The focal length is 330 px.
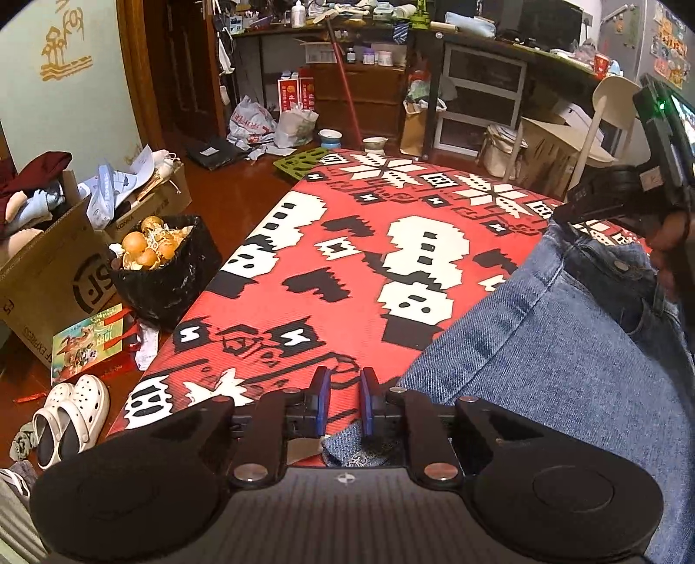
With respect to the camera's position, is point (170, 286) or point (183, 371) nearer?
point (183, 371)

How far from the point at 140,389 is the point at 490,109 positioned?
1944 millimetres

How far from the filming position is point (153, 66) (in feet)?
5.407

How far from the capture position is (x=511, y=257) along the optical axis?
25.1 centimetres

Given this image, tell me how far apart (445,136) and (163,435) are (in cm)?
196.8

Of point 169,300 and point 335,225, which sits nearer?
point 335,225

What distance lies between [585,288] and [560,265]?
0.098 feet

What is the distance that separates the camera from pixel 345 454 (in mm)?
134

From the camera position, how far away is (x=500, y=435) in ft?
0.229

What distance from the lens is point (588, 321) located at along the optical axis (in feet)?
0.604

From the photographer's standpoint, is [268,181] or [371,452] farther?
[268,181]

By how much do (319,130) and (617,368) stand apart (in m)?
1.835

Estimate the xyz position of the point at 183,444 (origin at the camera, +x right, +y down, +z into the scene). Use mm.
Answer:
(-38, 33, 63)

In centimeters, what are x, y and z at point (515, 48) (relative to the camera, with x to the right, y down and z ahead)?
(75.8, -114.2, 95.9)

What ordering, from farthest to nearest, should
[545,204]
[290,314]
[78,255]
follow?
1. [78,255]
2. [545,204]
3. [290,314]

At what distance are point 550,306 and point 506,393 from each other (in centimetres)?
8.6

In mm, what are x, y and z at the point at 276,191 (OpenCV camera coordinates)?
(-300, -479, 1307)

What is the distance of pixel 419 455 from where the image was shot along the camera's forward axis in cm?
6.6

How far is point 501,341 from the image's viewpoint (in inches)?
6.83

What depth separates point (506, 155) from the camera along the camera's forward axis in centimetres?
140.4

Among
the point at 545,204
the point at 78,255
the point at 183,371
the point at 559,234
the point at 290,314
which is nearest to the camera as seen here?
the point at 183,371

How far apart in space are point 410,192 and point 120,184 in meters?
1.145

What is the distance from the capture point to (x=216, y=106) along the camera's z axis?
4.986 feet
